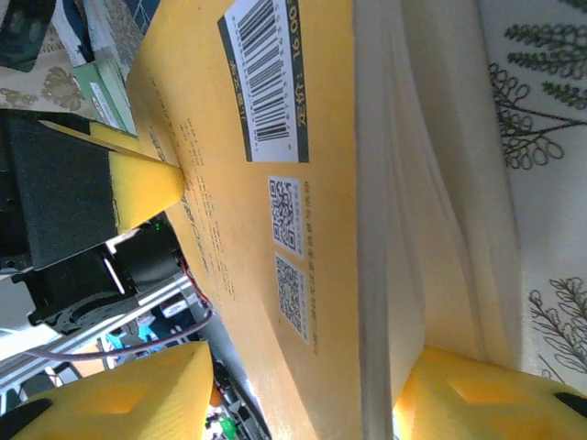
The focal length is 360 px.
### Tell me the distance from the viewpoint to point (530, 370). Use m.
It's 0.076 m away.

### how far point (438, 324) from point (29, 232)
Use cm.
Around 15.1 cm, point to point.

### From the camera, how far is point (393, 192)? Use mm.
It's about 66 mm away.

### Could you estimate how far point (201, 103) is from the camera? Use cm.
Somewhere near 11.4 cm.

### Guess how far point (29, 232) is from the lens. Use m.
I'd say 0.140 m.

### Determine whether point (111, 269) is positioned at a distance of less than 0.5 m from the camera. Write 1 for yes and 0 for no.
1

